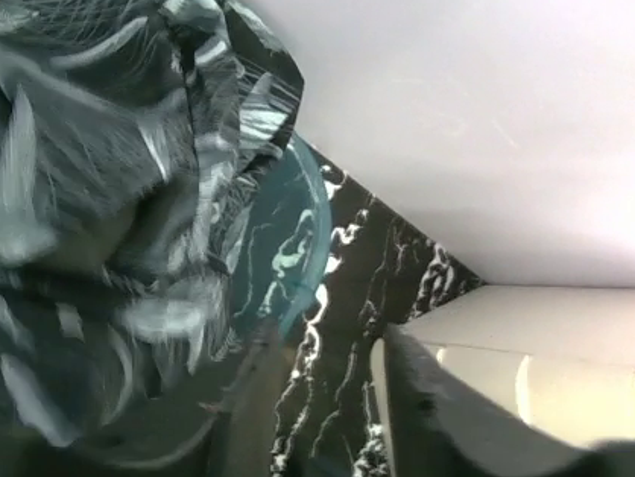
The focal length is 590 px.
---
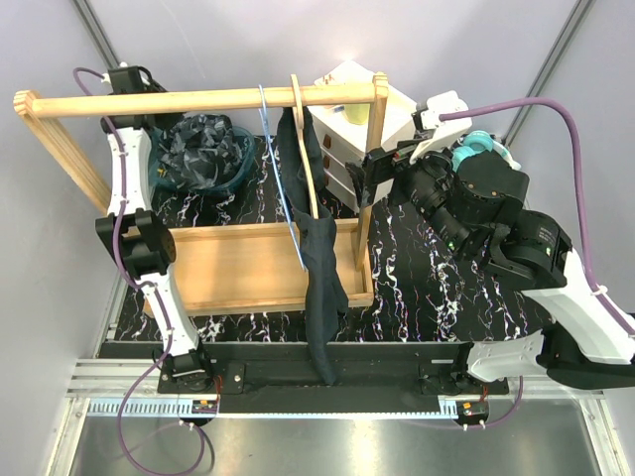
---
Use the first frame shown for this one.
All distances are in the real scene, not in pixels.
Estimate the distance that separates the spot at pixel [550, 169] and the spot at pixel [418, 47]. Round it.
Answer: 13 cm.
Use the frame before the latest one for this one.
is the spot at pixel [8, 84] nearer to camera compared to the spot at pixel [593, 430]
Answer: Yep.
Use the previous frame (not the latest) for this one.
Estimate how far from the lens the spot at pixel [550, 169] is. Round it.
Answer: 39 cm.
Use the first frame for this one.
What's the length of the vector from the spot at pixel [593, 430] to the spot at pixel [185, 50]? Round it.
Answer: 34 cm.
